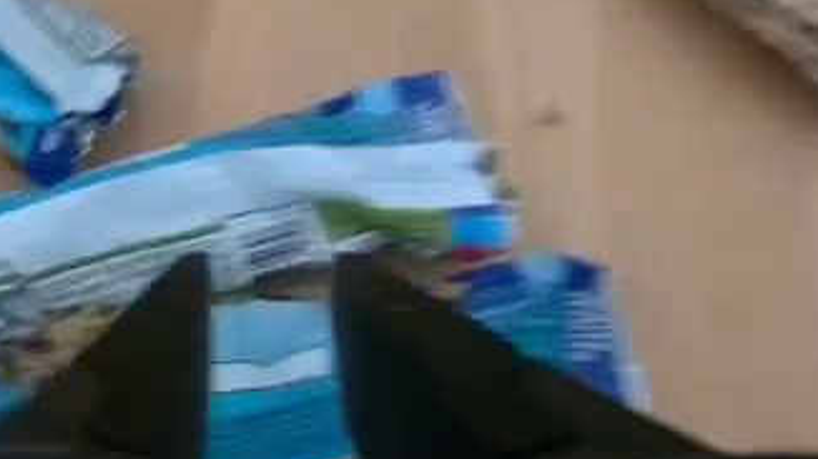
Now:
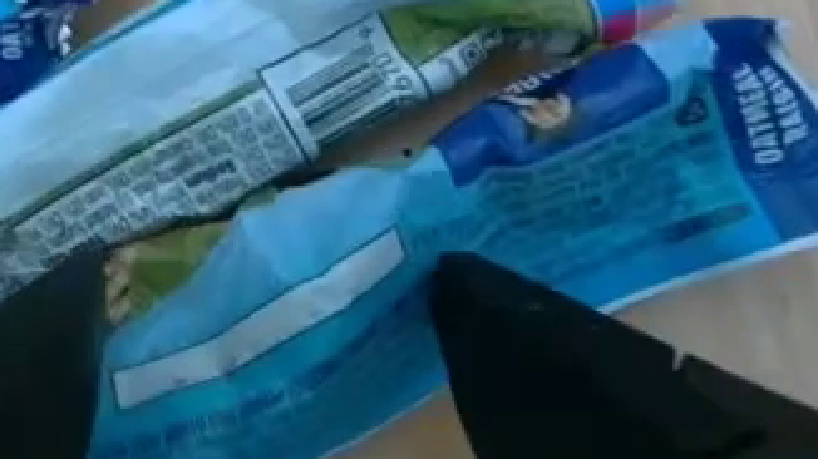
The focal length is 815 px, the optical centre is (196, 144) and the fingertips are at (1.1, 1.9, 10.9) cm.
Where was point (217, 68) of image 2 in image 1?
[195, 210]
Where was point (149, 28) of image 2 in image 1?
[155, 171]
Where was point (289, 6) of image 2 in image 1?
[254, 181]
